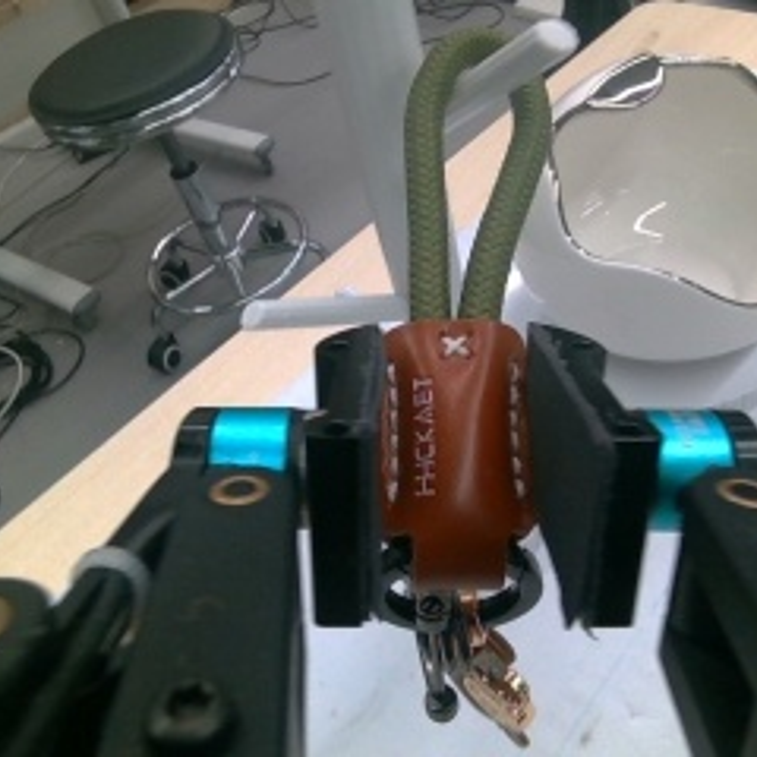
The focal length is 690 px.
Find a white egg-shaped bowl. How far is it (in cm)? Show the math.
Location: (708, 206)
Opposite edges: (650, 361), (727, 61)
Span in pixels = sqrt((727 - 650)^2 + (361 - 61)^2) = 310 px
True span ≈ 13.2 cm
Depth = focal length * true span / span in pixels = 690 * 13.2 / 310 = 29.4 cm
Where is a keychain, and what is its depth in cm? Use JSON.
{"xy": [446, 452], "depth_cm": 9.8}
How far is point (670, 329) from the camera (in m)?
0.266
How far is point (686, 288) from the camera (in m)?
0.242
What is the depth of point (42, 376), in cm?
135.5
